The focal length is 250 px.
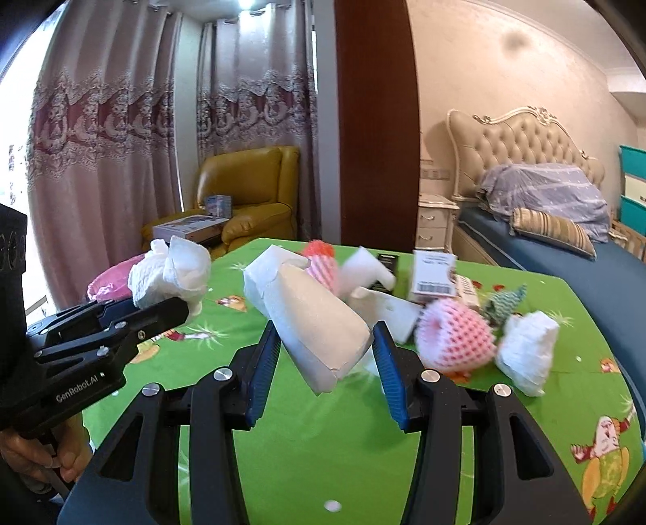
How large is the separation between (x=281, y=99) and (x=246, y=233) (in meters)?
1.240

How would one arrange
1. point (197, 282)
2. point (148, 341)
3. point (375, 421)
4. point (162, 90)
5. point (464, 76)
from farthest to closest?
point (464, 76), point (162, 90), point (148, 341), point (375, 421), point (197, 282)

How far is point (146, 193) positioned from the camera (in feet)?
4.460

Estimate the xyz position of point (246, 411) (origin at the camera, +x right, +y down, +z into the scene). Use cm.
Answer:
(-2.5, 4.6, 6.7)

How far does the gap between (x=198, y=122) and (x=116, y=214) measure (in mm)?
1094

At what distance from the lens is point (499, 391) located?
0.063m

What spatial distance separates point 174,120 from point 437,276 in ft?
6.511

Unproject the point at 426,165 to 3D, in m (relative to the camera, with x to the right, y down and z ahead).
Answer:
(0.796, -0.800, 1.739)

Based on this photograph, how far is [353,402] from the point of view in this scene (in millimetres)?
213

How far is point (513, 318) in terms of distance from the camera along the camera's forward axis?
252mm

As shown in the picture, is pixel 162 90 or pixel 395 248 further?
pixel 162 90

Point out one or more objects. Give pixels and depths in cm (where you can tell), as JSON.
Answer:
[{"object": "red foam net", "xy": [323, 263]}, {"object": "flattened white paper cup", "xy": [311, 323], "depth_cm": 11.0}, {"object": "small carton", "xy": [434, 277], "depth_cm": 25.4}, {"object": "pink foam net", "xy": [456, 335]}]

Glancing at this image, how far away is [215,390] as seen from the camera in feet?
0.228

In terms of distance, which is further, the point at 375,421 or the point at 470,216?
the point at 470,216

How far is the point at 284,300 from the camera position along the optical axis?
11.3 cm

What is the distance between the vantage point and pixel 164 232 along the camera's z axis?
115.4 centimetres

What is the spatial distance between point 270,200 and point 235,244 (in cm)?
58.4

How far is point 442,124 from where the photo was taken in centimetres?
156.9
